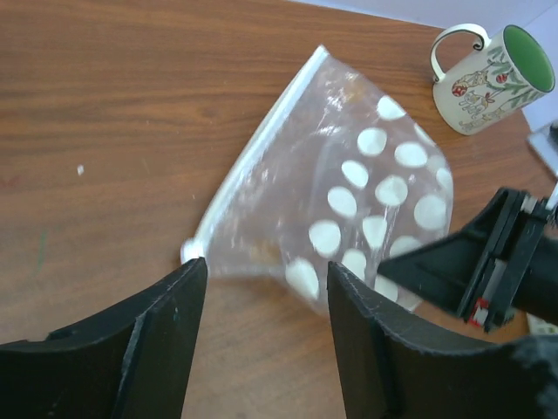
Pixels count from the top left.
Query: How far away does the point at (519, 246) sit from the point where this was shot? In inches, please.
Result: ~8.4 in.
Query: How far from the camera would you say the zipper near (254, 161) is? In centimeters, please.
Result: ~28.3 cm.
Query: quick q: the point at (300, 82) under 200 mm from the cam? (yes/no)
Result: No.
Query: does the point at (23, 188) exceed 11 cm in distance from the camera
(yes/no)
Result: Yes.
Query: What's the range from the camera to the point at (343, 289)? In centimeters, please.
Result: ~11.2 cm.
